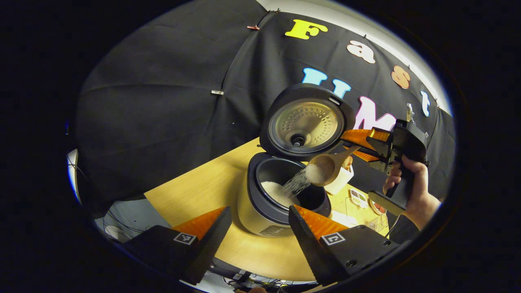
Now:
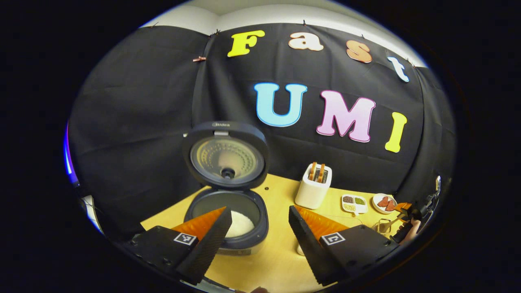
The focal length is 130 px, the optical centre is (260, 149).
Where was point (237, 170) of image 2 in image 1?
[309, 139]
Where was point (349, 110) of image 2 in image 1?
[376, 119]
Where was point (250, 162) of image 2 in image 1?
[327, 135]
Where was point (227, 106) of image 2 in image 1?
[269, 77]
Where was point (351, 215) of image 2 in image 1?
[357, 207]
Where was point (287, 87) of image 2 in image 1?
[334, 81]
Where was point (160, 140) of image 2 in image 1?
[187, 91]
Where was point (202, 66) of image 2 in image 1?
[253, 34]
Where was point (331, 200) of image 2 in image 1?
[342, 190]
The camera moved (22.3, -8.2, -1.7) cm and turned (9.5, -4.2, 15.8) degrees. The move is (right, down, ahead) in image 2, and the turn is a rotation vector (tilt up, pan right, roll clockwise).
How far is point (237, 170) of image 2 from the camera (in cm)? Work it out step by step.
Match in image 1: (309, 139)
Lens distortion: small
With the camera's turn undone = (309, 139) rotated by (-9.5, 4.2, -15.8) degrees = (318, 146)
Parallax in x = 318 - 237 = 81 px
Pixels from centre = 318 - 260 = 58 px
Depth = (focal length · move right - pixels from centre · move ahead) / parallax = (130 · 22.3 - 58 · (-1.7)) / 81 = (2899 - (-98.6)) / 81 = 2997.6 / 81 = 37.0 cm
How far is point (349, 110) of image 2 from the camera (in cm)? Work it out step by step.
Match in image 1: (376, 119)
Lens distortion: too large to triangulate
Depth ≈ 58.7 cm
